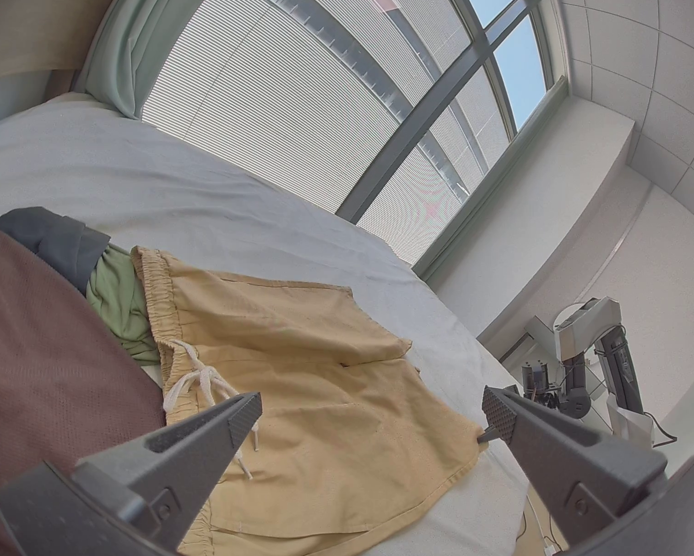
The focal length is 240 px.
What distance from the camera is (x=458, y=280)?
2066 mm

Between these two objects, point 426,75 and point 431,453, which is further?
point 426,75

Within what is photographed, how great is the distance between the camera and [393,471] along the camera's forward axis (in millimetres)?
241

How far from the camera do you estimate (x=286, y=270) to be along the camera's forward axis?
1.692ft

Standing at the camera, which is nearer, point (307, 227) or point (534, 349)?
point (307, 227)

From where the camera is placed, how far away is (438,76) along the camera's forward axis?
120.1cm

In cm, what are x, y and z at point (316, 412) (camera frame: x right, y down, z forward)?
(-3.8, 15.8, 25.7)

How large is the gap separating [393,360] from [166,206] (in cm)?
53.0

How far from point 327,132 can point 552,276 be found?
8.354 feet

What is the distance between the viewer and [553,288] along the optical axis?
6.440ft

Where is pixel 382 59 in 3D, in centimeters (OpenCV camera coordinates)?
(17.6, -121.9, 101.7)

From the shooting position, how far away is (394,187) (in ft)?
5.18

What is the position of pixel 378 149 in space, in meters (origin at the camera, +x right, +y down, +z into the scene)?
(0.197, -0.838, 1.414)

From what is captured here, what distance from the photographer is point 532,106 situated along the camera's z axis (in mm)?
1639

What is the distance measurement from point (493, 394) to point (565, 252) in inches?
111.54

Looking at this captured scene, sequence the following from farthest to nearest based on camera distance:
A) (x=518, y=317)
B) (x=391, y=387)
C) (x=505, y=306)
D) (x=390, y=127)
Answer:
1. (x=518, y=317)
2. (x=505, y=306)
3. (x=390, y=127)
4. (x=391, y=387)

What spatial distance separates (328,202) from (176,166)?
1046 millimetres

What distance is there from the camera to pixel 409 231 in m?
1.93

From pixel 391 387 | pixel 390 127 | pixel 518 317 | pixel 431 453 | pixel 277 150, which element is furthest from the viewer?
pixel 518 317

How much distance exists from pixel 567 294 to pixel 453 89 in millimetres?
2273

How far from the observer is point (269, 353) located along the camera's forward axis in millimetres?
278

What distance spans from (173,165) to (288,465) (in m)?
0.75
